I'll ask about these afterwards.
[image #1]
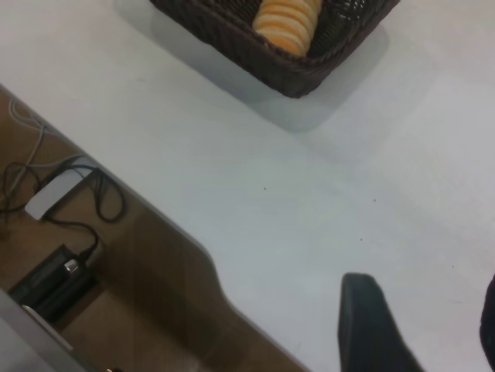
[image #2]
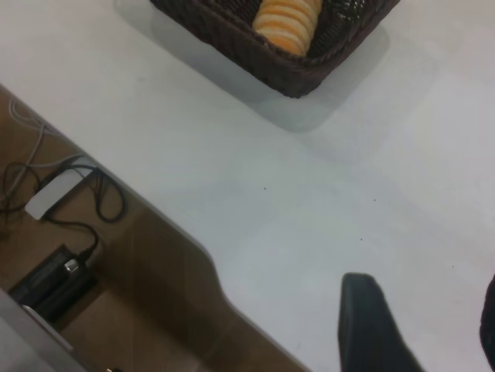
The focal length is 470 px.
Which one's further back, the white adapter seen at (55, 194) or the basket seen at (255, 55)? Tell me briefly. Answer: The white adapter, by depth.
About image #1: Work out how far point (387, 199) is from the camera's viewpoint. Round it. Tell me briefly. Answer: I'd say 18 inches.
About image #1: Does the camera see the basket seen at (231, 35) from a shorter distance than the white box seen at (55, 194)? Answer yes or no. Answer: yes
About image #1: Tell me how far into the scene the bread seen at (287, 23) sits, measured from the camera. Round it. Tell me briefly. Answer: Close to 19 inches.
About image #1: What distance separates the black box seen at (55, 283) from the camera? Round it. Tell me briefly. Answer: Around 46 inches.
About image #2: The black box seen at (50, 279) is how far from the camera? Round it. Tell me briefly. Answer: Looks like 45 inches.
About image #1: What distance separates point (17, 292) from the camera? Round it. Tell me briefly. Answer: The depth is 45 inches.
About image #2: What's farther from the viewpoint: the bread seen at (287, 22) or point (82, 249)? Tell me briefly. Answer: It's point (82, 249).
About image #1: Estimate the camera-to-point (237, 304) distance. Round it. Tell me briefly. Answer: 16 inches from the camera.
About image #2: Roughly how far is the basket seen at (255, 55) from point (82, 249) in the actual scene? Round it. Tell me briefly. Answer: I get 39 inches.
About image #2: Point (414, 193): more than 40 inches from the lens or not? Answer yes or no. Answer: no
